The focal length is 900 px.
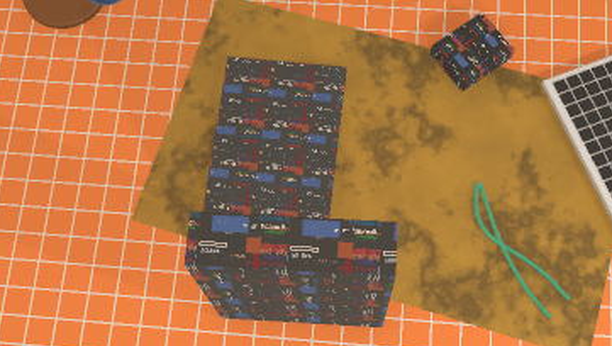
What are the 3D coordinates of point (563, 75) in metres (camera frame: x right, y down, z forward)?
(0.350, -0.132, 1.231)

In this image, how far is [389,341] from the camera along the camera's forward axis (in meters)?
1.134

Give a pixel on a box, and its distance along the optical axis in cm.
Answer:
[472, 51], 123.3 cm

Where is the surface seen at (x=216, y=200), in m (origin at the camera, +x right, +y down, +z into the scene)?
(-0.120, 0.038, 1.194)

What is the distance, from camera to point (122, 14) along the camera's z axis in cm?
130.5

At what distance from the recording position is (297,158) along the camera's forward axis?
121.0cm

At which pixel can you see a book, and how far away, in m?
(275, 139), 1.220 m

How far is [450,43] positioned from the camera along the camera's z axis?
48.76 inches

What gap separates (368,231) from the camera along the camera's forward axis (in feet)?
2.881

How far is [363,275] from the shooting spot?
868 mm

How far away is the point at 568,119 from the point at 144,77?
587 millimetres

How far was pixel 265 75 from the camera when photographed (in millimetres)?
1253

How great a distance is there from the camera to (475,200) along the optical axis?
1185 millimetres
